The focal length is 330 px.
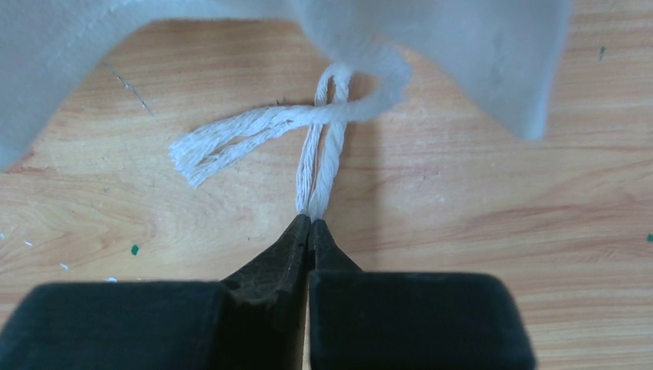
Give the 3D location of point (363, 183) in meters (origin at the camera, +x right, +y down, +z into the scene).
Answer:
(0.018, 0.000, 0.144)

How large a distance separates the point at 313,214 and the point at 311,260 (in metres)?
0.052

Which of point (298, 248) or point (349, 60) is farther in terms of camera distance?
point (349, 60)

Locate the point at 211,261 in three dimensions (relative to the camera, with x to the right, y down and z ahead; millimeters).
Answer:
(-55, 39, 163)

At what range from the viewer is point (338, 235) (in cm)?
15.2

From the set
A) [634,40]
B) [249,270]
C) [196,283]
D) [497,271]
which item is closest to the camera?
[196,283]

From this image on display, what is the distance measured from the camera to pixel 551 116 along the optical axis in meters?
0.128

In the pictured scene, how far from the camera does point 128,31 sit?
0.438 feet

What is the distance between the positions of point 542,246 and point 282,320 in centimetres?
13.1

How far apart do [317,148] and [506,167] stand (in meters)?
0.079

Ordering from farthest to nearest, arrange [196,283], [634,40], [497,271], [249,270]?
[497,271] > [634,40] > [249,270] > [196,283]

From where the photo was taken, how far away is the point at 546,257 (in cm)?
14.6

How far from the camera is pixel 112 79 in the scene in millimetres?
141

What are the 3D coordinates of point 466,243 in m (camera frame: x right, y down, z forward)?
(0.064, 0.027, 0.147)

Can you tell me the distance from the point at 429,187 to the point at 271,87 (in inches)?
3.09

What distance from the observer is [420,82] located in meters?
0.129

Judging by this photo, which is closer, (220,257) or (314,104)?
(314,104)

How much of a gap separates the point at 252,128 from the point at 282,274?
0.076 meters

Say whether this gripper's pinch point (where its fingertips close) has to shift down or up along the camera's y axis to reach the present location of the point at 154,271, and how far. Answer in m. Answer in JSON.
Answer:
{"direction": "down", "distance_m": 0.028}

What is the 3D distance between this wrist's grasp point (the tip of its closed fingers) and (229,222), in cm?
3.9

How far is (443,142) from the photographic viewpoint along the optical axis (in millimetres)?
135

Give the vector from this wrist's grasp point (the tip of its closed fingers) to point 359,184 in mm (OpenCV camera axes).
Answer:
(22, -17, -5)

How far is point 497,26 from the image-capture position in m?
0.120

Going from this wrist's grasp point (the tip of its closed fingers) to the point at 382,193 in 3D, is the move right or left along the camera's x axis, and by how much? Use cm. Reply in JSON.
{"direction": "right", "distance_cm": 3.2}

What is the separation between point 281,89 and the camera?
0.135 meters

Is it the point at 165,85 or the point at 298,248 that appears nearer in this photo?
the point at 298,248

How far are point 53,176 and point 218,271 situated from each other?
0.091m
